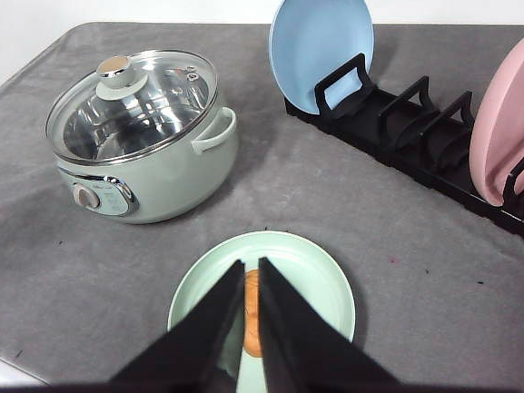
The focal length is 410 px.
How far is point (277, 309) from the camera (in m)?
0.09
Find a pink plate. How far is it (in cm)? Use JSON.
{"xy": [493, 136], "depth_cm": 38.4}
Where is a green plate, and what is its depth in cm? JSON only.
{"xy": [306, 265], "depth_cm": 48.0}
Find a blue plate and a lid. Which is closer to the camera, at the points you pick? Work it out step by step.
Blue plate: pixel (321, 27), depth ~ 63.2 cm
Lid: pixel (144, 82), depth ~ 52.8 cm
Compare the depths: 52.8 < 63.2
Closer to the camera: lid
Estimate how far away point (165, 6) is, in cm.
100.2
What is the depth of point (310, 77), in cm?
64.0
